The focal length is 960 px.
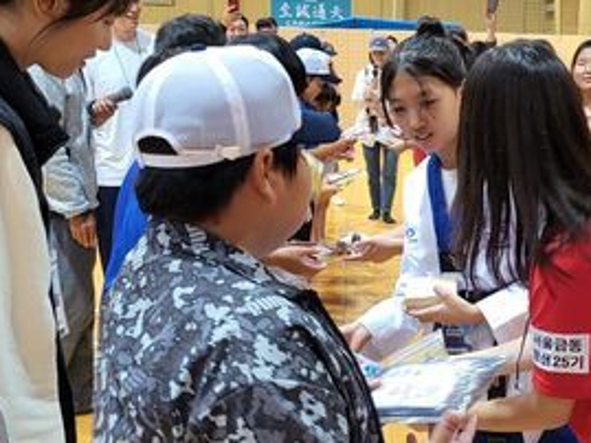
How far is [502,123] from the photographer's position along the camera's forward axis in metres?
1.75

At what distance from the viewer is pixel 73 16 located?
170cm

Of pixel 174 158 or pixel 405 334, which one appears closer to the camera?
pixel 174 158

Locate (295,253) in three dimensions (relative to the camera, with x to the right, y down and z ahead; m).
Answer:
(0.00, 0.09, 2.56)

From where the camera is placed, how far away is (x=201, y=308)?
1097mm

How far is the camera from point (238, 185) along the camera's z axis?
3.89 feet

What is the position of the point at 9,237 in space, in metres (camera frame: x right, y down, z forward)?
(-0.43, 0.03, 1.54)

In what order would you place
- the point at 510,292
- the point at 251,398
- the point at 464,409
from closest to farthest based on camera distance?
the point at 251,398 < the point at 464,409 < the point at 510,292

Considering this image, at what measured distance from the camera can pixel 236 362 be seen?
3.41 ft

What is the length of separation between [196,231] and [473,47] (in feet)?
12.8

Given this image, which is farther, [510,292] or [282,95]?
[510,292]

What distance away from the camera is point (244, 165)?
118 centimetres

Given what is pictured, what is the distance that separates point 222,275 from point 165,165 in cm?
15

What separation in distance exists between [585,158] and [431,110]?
81cm

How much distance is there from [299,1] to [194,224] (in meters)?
23.2

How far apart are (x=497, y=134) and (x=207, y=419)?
3.04 feet

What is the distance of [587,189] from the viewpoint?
169 centimetres

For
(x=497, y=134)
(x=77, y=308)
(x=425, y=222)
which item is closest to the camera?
(x=497, y=134)

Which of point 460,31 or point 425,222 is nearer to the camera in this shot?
point 425,222

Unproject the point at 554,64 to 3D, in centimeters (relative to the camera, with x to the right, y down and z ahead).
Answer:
(47, -29, 172)

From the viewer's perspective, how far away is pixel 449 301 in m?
2.13

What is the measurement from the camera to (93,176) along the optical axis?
4342mm

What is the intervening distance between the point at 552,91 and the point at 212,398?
96 centimetres
